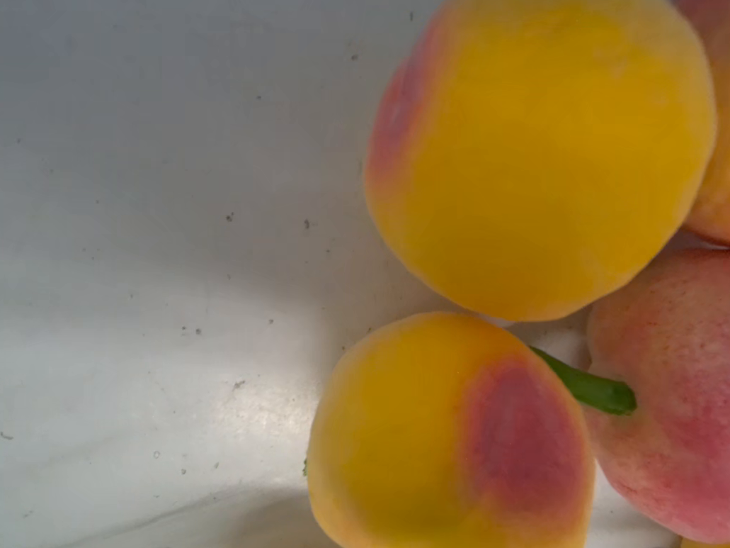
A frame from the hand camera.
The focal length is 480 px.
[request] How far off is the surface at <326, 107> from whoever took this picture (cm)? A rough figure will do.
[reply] Maybe 15 centimeters.
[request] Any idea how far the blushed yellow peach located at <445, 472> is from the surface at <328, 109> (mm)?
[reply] 104 millimeters or so.
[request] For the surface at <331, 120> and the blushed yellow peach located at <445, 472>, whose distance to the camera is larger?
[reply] I'd go with the surface at <331, 120>.
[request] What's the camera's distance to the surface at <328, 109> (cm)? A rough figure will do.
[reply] It's 15 centimeters away.
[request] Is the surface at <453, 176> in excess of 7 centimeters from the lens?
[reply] Yes.
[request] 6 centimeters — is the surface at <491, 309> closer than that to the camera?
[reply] No.
